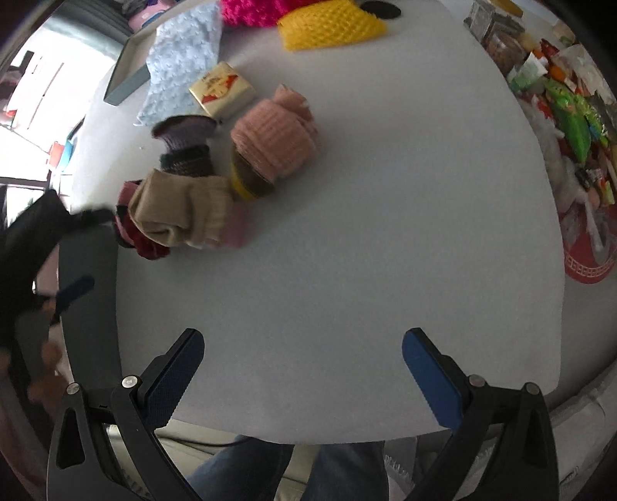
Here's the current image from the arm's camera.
how far the peach sock at x=274, y=143 from the beige sock at x=181, y=212
(in millimeters) Roughly is fine. Use a full sentence.
The vector from the peach sock at x=274, y=143 to the beige sock at x=181, y=212 has a length of 79 mm.
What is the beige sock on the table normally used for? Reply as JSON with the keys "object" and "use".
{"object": "beige sock", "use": "worn on the foot to keep it warm and comfortable"}
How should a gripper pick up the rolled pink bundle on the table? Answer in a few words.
Grip it gently around the middle.
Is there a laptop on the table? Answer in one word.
No
